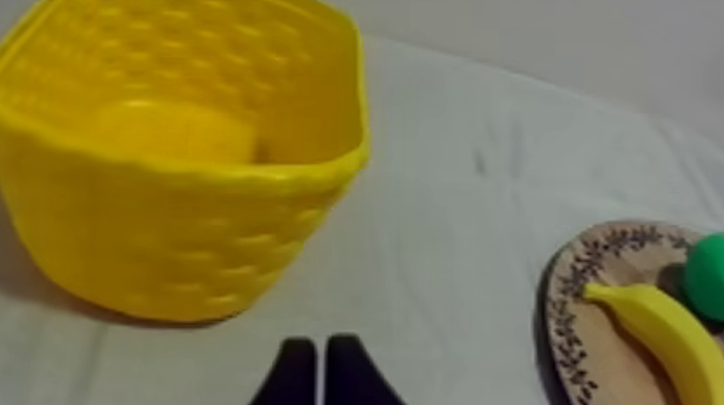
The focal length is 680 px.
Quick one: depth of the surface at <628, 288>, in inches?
It's about 17.3 inches away.
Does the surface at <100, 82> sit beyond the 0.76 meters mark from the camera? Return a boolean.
False
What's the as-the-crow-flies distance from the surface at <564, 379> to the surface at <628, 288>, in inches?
I get 4.0 inches.
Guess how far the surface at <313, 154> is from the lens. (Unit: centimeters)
Roughly 39.6 centimeters.
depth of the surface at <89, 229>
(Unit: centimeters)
Approximately 28.2 centimeters.
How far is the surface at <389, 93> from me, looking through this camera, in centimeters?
Around 60.5 centimeters.
